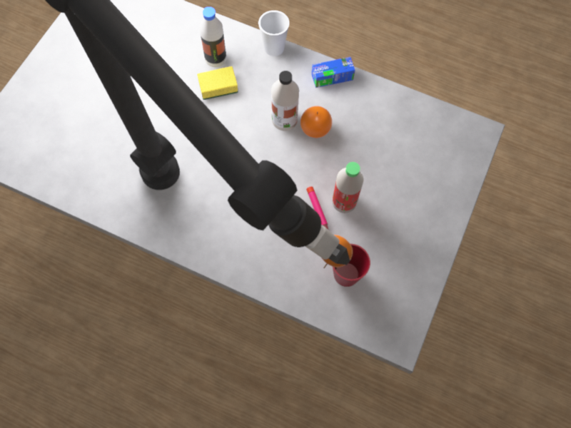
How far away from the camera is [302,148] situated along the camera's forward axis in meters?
1.518

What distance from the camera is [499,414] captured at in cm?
205.3

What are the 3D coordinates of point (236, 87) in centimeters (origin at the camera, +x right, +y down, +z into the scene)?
(-12.4, -32.2, 155.3)

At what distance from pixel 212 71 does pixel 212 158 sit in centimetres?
72.8

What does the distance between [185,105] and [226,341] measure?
54.48 inches

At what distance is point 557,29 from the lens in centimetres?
266.8

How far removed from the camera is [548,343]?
214.6 cm

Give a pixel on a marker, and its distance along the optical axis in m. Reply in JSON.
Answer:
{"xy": [317, 205], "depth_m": 1.441}

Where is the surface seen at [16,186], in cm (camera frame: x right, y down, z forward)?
(-64.7, -6.6, 146.9)

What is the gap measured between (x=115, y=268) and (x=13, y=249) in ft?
1.270

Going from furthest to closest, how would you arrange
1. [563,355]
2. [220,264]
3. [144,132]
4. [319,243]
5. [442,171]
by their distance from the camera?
[563,355], [442,171], [220,264], [144,132], [319,243]

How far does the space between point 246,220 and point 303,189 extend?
0.571 metres

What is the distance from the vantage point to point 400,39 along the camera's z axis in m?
2.636

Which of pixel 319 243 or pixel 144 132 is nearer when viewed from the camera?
pixel 319 243

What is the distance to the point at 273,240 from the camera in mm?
1426

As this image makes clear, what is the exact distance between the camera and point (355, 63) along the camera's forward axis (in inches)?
101.83

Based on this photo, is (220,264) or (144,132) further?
(220,264)

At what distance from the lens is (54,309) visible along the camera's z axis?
216.8 cm
